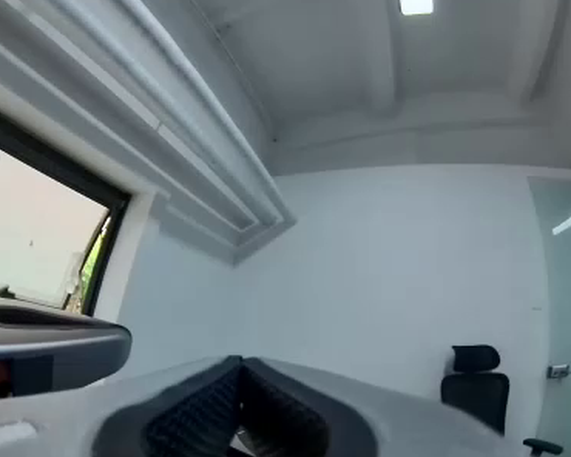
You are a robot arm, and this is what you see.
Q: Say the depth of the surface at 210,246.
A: Around 180.2 centimeters.
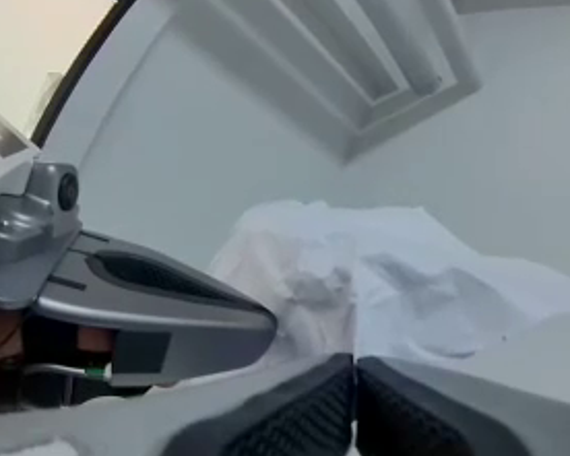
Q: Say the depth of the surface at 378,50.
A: Around 120.9 centimeters.
